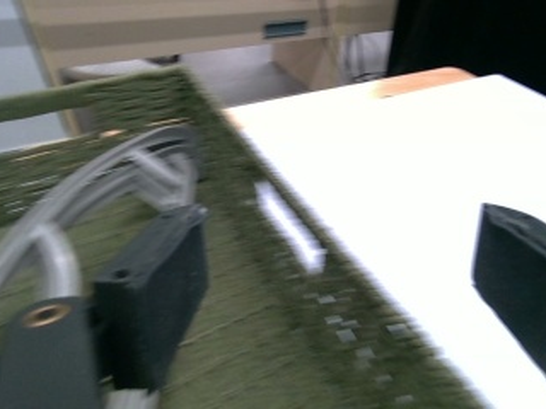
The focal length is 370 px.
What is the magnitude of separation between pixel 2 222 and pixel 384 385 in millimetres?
329

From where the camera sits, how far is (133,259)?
0.235 feet

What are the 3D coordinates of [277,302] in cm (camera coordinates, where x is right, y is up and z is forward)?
(0.4, -7.4, 28.0)

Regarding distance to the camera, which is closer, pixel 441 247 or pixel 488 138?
pixel 441 247

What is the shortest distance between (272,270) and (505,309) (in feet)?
0.673

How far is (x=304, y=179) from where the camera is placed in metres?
0.409

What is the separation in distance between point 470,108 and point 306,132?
11.50 inches

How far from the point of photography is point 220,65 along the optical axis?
2.096m

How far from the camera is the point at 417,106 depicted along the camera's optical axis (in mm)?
562

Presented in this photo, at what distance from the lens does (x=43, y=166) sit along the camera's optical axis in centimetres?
32.3

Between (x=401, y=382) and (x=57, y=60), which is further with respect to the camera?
(x=57, y=60)

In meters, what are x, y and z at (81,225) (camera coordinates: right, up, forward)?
(-0.167, -0.019, 0.336)

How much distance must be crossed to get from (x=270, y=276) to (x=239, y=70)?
195.4 cm

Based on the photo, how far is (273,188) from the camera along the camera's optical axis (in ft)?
0.730

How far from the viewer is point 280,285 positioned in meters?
0.268

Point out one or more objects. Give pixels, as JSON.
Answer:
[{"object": "hangers", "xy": [69, 208]}]

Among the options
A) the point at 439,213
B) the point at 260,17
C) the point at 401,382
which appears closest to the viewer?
the point at 401,382

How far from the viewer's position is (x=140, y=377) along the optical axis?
0.068 metres
